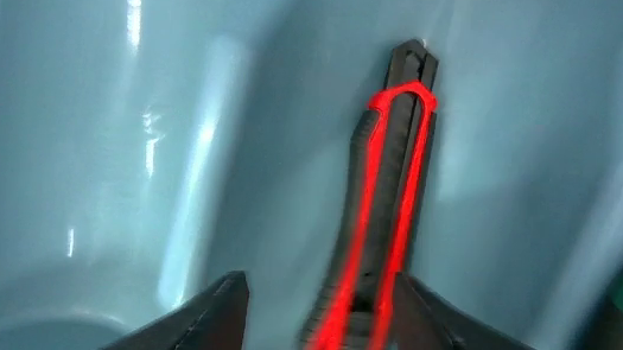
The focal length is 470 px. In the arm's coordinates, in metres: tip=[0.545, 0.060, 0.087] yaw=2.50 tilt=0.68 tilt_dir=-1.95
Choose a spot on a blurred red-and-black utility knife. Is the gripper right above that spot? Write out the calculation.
Blurred red-and-black utility knife: pixel (375, 256)
Going straight down, the gripper lands at: (340, 249)
Gap right in the picture: about 0.014 m
Gap up in the picture: about -0.002 m
Picture right, in the arm's axes = (cos(yaw), sin(yaw)) = (cos(2.50), sin(2.50)) = (-0.801, 0.598)
Picture up, in the arm's axes = (-sin(yaw), cos(yaw)) = (-0.598, -0.801)
Move = gap right * picture right + gap up * picture up = 0.014 * (-0.801, 0.598) + (-0.002) * (-0.598, -0.801) = (-0.010, 0.010) m
Goal = tip + move = (0.545, 0.060) + (-0.010, 0.010) = (0.535, 0.070) m
Distance to move = sqrt((-0.010)^2 + 0.010^2) = 0.014 m
Lined up (within 0.02 m)? 0.014 < 0.02, so yes
